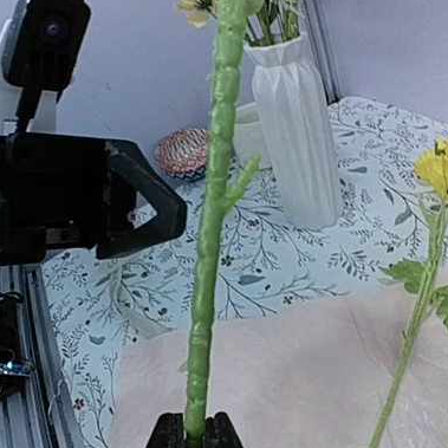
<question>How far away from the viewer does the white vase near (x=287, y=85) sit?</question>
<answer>about 39.1 centimeters</answer>
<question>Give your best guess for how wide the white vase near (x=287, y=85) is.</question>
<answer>about 7.5 centimeters</answer>
